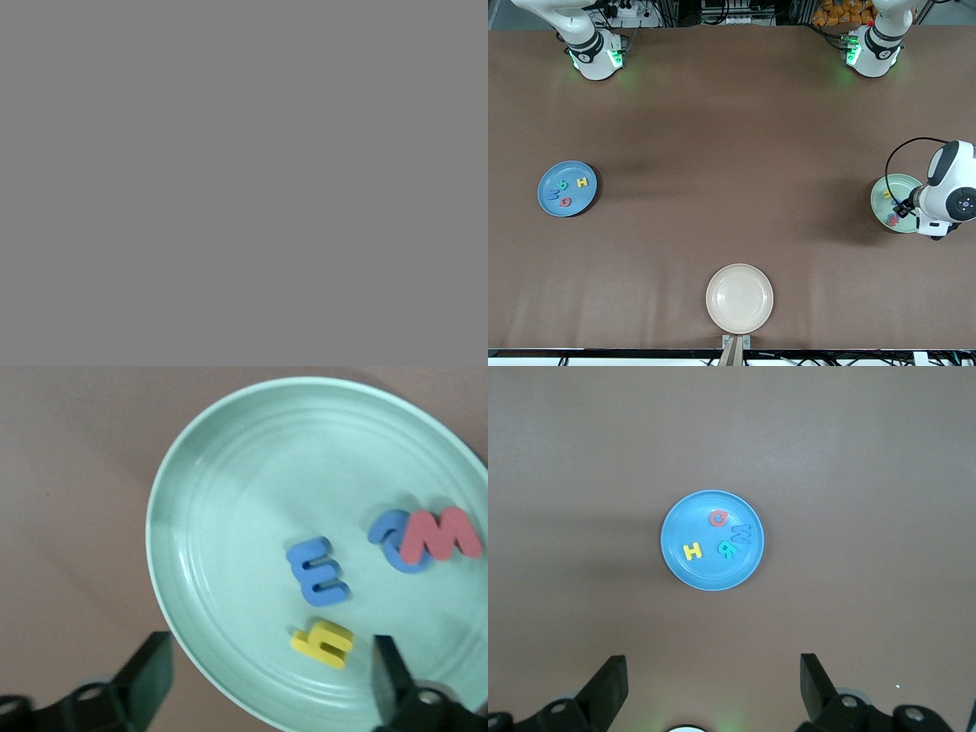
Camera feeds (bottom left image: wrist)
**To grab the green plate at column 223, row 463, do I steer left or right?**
left

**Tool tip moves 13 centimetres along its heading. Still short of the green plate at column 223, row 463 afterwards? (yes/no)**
No.

